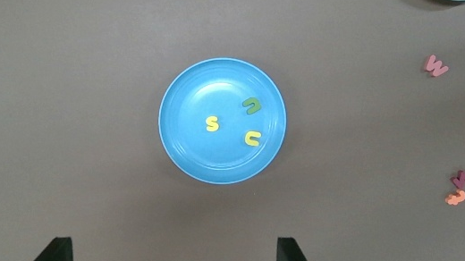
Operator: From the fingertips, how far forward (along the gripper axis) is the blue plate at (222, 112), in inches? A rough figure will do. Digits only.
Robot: 15
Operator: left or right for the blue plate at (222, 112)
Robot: right
